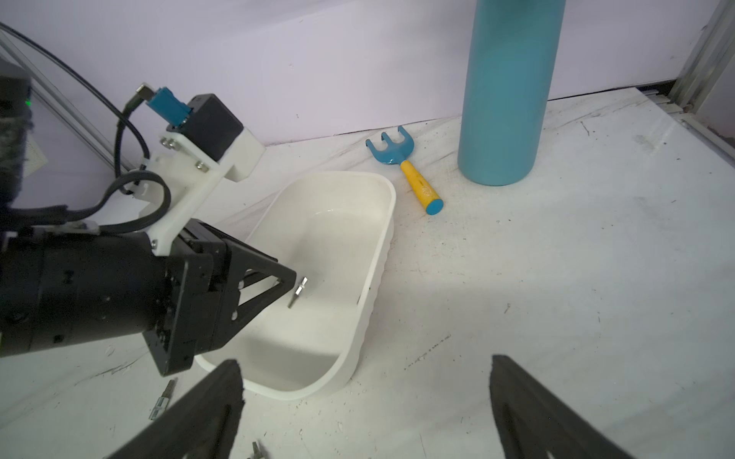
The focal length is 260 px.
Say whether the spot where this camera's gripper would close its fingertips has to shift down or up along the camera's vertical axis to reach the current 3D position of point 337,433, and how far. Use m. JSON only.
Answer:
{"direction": "down", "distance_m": 0.118}

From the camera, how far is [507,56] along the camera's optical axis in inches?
9.84

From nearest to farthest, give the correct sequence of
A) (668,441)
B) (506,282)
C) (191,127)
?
1. (191,127)
2. (668,441)
3. (506,282)

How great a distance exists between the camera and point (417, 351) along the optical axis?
0.817 ft

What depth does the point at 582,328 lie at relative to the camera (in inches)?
9.06

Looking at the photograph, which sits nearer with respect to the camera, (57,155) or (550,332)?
(550,332)

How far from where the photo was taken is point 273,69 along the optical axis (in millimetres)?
468

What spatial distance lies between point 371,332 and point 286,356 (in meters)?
0.094

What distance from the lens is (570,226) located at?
11.59 inches

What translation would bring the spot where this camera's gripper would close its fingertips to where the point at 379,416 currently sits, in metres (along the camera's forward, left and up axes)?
(0.128, -0.014, -0.105)

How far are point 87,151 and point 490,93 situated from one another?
0.895 meters

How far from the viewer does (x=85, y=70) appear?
1.714ft

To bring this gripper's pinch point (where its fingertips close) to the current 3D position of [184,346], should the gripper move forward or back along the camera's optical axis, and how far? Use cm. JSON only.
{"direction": "forward", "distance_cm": 5.4}

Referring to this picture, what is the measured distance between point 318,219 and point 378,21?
29.9cm

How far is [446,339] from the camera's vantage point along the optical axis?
0.249m

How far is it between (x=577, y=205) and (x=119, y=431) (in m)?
0.558

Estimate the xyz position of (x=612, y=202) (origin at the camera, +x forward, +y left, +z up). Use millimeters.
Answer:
(301, -293, 24)

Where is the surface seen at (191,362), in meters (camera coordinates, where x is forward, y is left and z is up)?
(0.154, 0.102, -0.077)

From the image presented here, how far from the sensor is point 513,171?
0.331 meters

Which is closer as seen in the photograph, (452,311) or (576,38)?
(452,311)

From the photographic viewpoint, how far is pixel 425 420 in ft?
0.705

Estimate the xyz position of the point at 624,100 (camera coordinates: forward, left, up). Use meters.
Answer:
(0.405, -0.414, 0.183)

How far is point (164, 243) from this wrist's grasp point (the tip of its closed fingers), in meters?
0.139

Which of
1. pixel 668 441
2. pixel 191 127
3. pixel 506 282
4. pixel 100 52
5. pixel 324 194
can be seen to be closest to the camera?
pixel 191 127

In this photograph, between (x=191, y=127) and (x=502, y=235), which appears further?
(x=502, y=235)

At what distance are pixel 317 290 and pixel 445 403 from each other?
6.71 inches

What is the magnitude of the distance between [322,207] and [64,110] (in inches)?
26.86
